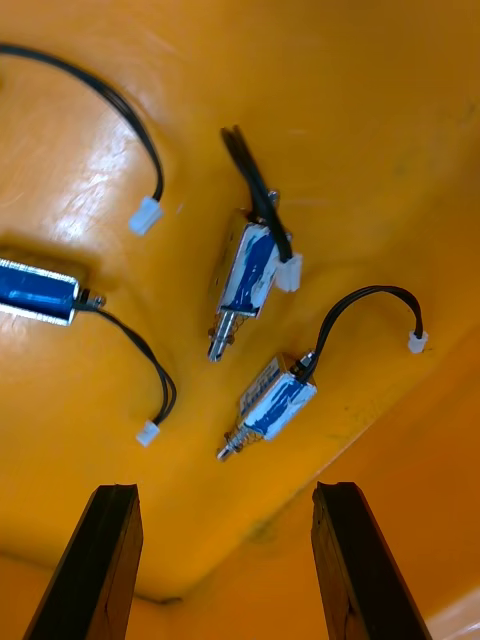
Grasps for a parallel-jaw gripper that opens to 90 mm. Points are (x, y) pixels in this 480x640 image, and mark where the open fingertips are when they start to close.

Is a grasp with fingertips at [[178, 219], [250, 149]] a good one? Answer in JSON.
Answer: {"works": false, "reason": "slips"}

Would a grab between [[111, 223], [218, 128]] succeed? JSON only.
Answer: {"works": false, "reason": "blocked"}

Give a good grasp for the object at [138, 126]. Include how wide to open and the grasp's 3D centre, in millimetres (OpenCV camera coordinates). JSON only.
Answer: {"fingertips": [[66, 161], [181, 56]], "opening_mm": 42, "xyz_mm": [-29, -54, 105]}

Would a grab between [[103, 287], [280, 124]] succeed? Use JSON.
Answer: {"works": false, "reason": "slips"}

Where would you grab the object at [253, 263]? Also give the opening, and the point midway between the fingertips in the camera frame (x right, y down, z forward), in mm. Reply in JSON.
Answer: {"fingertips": [[184, 266], [305, 288]], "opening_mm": 38, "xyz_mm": [5, -10, 122]}

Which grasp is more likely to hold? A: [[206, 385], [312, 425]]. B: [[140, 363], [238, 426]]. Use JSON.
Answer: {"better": "A", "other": "finger_hits_object"}

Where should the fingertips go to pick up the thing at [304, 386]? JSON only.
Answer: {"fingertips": [[224, 378], [306, 416]]}

